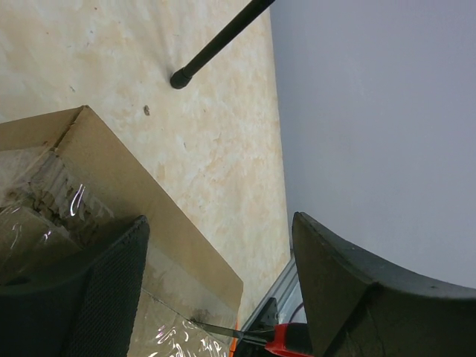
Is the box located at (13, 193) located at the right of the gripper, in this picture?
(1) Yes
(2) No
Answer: 2
